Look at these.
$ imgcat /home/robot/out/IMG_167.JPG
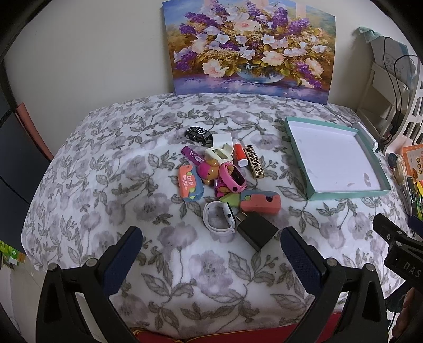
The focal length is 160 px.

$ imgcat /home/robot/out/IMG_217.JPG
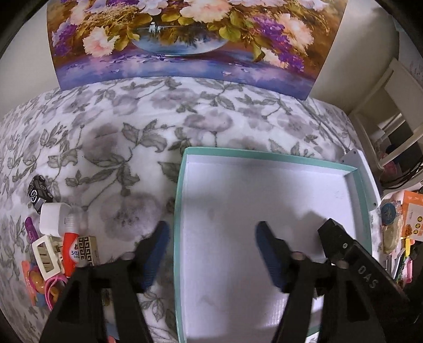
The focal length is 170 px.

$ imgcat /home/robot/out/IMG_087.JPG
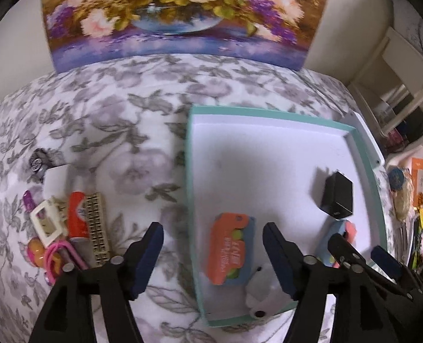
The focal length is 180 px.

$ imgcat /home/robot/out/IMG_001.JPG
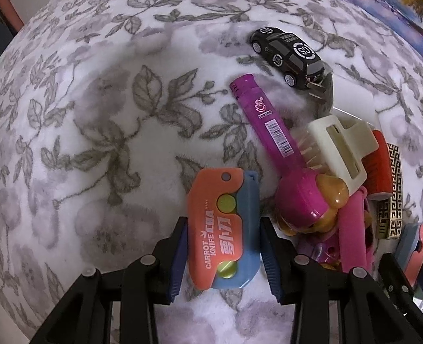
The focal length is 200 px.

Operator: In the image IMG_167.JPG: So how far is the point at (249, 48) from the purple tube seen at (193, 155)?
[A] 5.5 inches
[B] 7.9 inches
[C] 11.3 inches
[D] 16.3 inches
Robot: D
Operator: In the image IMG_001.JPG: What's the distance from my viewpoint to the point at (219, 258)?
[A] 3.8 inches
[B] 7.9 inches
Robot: A
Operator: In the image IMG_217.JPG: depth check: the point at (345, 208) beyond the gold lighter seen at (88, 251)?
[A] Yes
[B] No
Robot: A
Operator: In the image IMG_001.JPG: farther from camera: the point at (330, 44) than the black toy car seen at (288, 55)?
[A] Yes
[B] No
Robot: A
